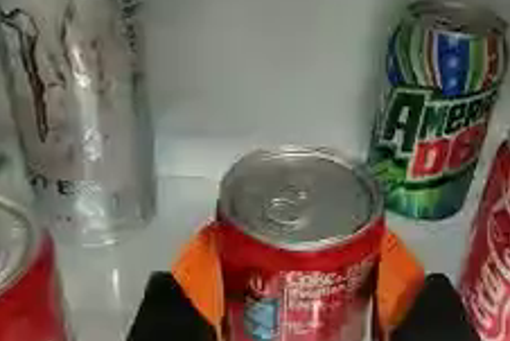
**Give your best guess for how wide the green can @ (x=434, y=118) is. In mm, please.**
58 millimeters

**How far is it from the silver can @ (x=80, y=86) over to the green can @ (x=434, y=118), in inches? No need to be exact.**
7 inches

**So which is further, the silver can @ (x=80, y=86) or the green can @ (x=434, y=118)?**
the green can

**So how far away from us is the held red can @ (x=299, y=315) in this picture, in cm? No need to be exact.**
15 centimeters

